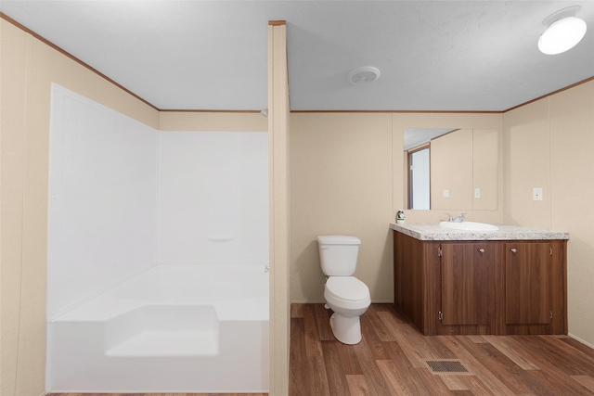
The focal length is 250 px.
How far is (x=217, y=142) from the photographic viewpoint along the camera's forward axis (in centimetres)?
271

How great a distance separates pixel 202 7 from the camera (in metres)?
1.23

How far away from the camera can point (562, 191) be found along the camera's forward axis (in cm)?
217

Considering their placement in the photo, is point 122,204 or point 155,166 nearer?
point 122,204

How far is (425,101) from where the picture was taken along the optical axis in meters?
2.49

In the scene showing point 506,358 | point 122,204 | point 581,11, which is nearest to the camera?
point 581,11

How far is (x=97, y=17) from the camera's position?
129 centimetres

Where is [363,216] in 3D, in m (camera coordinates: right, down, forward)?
(0.73, 0.20, 2.78)

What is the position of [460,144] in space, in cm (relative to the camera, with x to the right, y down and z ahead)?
(181, -60, 279)

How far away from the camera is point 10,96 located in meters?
1.33

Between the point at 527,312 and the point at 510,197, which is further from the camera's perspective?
the point at 510,197

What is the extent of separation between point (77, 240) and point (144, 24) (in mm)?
1463

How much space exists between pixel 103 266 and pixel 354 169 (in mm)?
2446

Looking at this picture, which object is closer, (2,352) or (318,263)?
(2,352)

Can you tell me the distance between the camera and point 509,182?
2.69m

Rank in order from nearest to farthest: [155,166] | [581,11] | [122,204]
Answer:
[581,11]
[122,204]
[155,166]

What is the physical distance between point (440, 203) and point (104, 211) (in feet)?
10.5

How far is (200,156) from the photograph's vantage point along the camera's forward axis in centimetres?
270

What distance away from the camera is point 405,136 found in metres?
2.78

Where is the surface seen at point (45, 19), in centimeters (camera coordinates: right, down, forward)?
(-132, -94, 132)

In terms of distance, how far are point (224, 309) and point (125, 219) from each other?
1314mm

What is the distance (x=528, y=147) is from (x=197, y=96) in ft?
10.6

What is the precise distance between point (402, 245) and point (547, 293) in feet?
3.86
